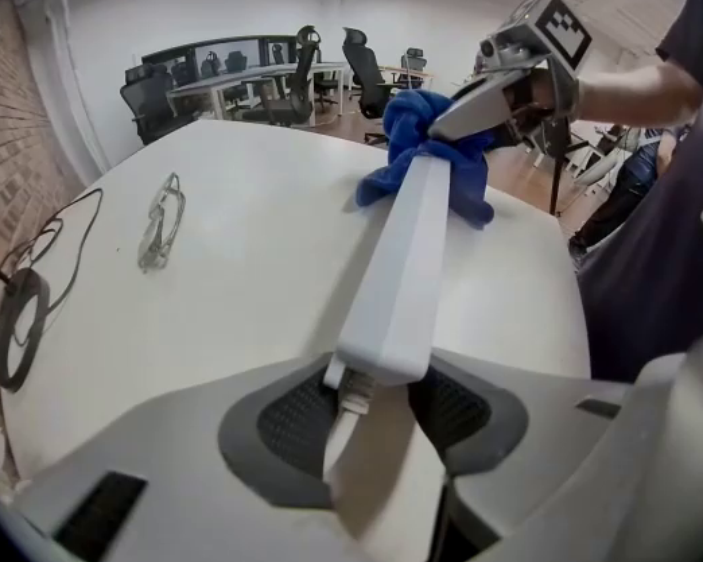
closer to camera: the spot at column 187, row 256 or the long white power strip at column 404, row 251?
The nearer one is the long white power strip at column 404, row 251.

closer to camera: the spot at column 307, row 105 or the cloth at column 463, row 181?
The nearer one is the cloth at column 463, row 181.

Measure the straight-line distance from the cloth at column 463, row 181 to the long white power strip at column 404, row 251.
Estimated: 12.0 centimeters.

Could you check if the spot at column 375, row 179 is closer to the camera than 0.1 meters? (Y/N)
N

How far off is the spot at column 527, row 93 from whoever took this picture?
Somewhere near 8.6 centimeters.

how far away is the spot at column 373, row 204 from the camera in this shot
Roughly 18.9 centimeters from the viewpoint.

